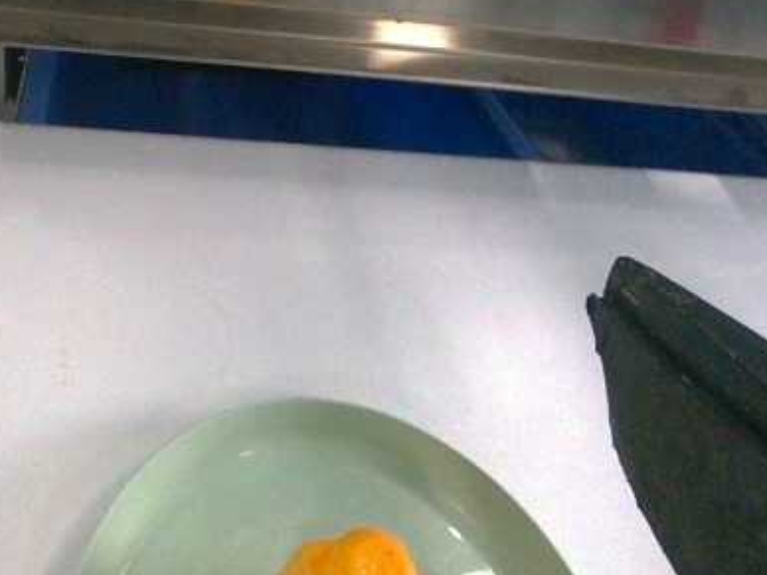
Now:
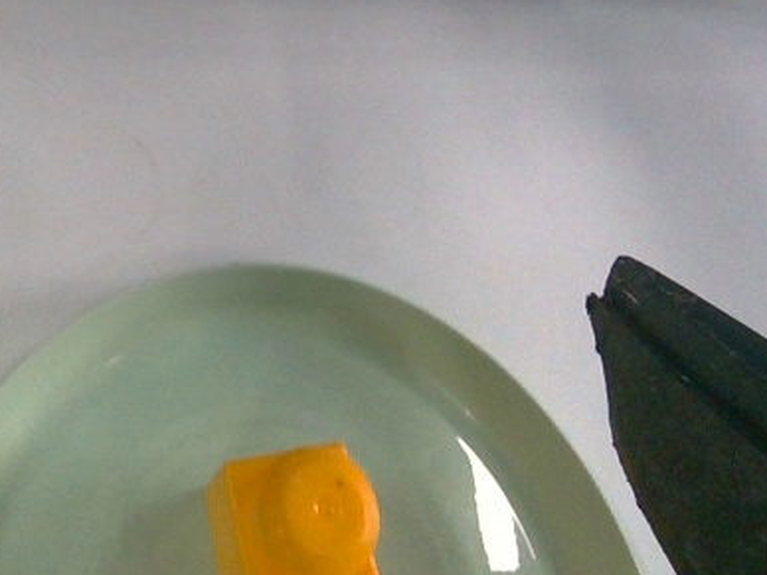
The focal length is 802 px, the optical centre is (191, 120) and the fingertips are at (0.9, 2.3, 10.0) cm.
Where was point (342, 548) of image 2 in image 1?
out of view
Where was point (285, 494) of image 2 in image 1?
[349, 561]
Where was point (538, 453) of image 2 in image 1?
[533, 558]
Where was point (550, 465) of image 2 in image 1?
[542, 567]
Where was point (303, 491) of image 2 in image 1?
[361, 557]
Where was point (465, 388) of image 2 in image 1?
[475, 507]
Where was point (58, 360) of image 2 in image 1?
[165, 470]
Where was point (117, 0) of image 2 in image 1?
[193, 186]
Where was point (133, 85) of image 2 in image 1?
[208, 255]
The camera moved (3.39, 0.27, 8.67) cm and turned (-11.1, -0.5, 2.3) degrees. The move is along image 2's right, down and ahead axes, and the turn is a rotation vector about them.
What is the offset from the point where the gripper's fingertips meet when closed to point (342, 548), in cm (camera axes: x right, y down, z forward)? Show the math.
In image 1: out of view, so can't triangulate
Depth ≈ 15.9 cm
Right of the camera = (x - centre x) * depth / focal length = (342 - 191) * 15.9 / 802 = 3.0 cm
Down from the camera = (y - centre y) * depth / focal length = (548 - 120) * 15.9 / 802 = 8.5 cm
Offset = (right, down, depth) - fingertips = (3.0, 8.5, 15.9) - (0.9, 2.3, 10.0) = (2.1, 6.2, 5.9) cm
Between the fingers? no
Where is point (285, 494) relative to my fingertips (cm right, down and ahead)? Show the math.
In image 1: (349, 561)
Lens distortion: small
Without the rotation = (349, 561) rotated by (11.1, 0.5, -2.3) degrees = (357, 371)
Shift in y = 371 - 494 = -123 px
Pixels from centre = 371 - 120 = 251 px
Depth = (focal length * move down - pixels from centre * move ahead) / shift = (802 * 0.27 - 251 * 8.67) / (-123) = (216.54 - 2176.17) / (-123) = -1959.63 / (-123) = 15.9 cm
Right of the camera = (x - centre x) * depth / focal length = (285 - 191) * 15.9 / 802 = 1.9 cm
Down from the camera = (y - centre y) * depth / focal length = (494 - 120) * 15.9 / 802 = 7.4 cm
Offset = (right, down, depth) - fingertips = (1.9, 7.4, 15.9) - (0.9, 2.3, 10.0) = (1.0, 5.1, 5.9) cm
Between the fingers? no
